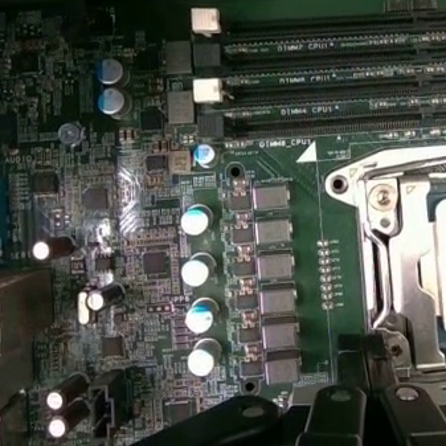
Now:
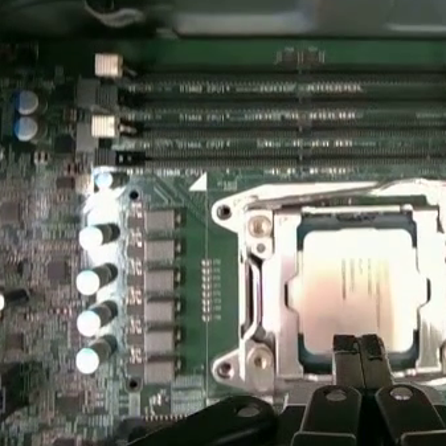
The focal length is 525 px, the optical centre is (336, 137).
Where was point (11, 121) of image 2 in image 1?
[90, 95]
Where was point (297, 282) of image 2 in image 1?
[430, 258]
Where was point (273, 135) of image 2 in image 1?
[388, 94]
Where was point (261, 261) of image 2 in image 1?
[387, 237]
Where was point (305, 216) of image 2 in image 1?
[433, 183]
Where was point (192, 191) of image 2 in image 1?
[301, 162]
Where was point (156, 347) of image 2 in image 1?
[276, 342]
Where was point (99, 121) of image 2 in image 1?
[202, 84]
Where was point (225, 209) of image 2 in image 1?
[339, 181]
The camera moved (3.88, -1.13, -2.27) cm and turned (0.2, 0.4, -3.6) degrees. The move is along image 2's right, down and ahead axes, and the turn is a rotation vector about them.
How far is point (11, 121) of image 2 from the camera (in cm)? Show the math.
In image 1: (90, 95)
Lens distortion: too large to triangulate
Depth: about 18.5 cm
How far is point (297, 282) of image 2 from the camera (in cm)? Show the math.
In image 1: (430, 258)
Lens distortion: small
With the camera's turn undone = (430, 258) rotated by (-0.2, -0.4, 3.6) degrees = (418, 265)
Parallax in x = 418 - 297 = 121 px
Pixels from centre = 418 - 336 = 82 px
Depth = (focal length * move right - pixels from centre * move ahead) / parallax = (525 * 3.88 - 82 * (-2.27)) / 121 = (2037 - (-186.14)) / 121 = 2223.14 / 121 = 18.4 cm
